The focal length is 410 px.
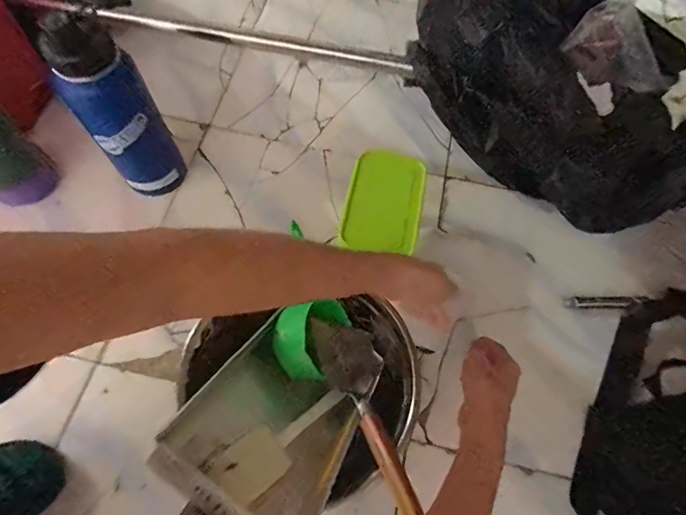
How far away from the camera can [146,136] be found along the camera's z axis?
523 mm

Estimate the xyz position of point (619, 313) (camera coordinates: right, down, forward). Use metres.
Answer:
(0.375, 0.076, 0.552)

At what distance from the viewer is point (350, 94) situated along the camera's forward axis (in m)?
0.714

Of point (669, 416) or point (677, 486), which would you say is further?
point (669, 416)

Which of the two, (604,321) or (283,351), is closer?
(283,351)

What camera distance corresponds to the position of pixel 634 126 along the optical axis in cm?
51.0

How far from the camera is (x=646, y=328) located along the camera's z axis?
0.528m

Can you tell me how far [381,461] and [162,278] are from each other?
0.263 meters

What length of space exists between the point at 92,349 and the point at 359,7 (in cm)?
77.4

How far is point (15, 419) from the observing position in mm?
469

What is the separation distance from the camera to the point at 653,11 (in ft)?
2.747

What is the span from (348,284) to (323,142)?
39.1 cm

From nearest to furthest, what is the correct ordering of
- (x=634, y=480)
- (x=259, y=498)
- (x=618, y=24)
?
(x=259, y=498)
(x=634, y=480)
(x=618, y=24)

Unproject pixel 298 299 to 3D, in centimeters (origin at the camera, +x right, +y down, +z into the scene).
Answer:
(-3.6, 3.4, 32.9)

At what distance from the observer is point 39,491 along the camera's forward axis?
17.50 inches

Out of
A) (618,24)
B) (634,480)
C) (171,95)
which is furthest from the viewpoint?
(171,95)

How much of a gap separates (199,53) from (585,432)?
851 mm

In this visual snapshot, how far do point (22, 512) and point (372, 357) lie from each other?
41.2 centimetres

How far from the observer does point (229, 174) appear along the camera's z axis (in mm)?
650

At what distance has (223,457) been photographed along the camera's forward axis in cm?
34.7

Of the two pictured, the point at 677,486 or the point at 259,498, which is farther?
the point at 677,486

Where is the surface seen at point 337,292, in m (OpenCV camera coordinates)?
(-0.004, 0.031, 0.355)

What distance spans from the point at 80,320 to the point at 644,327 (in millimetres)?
621
